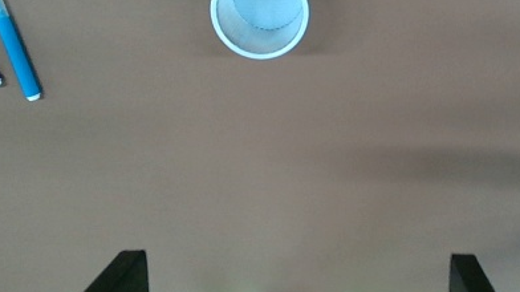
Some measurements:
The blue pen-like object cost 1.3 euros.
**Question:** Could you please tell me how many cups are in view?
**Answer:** One cup

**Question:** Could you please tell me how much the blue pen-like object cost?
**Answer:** It cost 1.3 euros.

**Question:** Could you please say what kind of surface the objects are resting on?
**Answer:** They are on a plain, smooth brownish-grey surface.

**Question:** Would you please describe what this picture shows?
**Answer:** A pale blue cup with a white rim sits at the top of a plain brownish-grey surface, with a blue pen-like object at the upper left and two dark gripper tips at the bottom edge.

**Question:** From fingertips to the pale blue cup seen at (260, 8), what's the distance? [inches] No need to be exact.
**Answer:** ~17 inches.

